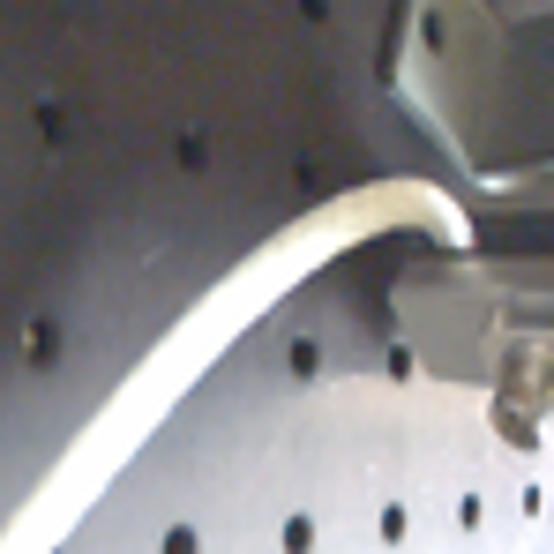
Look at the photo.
distance camera the spot at (x=505, y=145)
A) 9 inches B) 6 inches
B)
how far between the spot at (x=295, y=63) and the spot at (x=400, y=153)
A) 2 inches B) 8 inches C) 4 inches D) 1 inch
D)
Say which is more distant from the camera: the spot at (x=542, y=535) or the spot at (x=295, y=63).
A) the spot at (x=542, y=535) B) the spot at (x=295, y=63)
A)
How far away does the spot at (x=63, y=452) sit from the point where this was shot?
A) 4 inches B) 2 inches
A)
